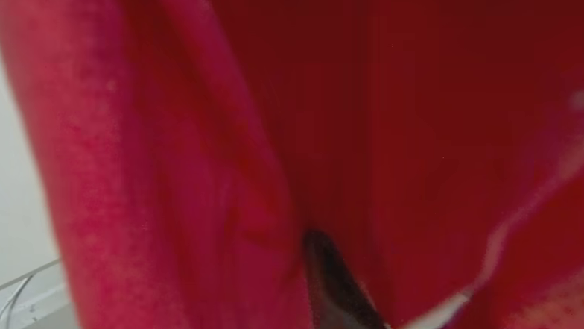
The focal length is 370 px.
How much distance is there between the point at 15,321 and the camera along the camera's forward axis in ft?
1.762

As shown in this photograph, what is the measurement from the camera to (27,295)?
1.894ft

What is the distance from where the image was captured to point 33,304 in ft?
1.862

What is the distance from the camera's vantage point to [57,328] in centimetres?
54.2

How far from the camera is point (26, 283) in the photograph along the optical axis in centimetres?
59.4

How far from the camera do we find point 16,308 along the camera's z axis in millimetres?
553

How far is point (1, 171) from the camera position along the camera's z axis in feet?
1.659

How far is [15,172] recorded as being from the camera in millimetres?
514

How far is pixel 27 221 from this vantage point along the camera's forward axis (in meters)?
0.567
